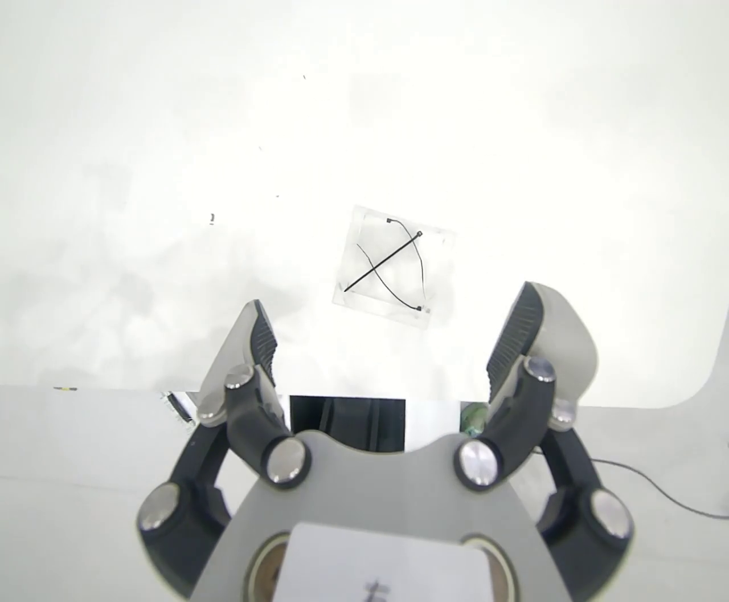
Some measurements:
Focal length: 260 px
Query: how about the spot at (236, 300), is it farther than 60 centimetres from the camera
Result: No.
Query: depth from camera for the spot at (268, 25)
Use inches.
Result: About 9.2 inches.
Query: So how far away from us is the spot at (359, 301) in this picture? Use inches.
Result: About 11.1 inches.
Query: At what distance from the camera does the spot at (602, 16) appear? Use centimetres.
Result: About 21.0 centimetres.
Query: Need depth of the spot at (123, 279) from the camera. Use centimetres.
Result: About 29.8 centimetres.
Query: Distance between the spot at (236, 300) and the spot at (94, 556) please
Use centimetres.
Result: About 246.9 centimetres.
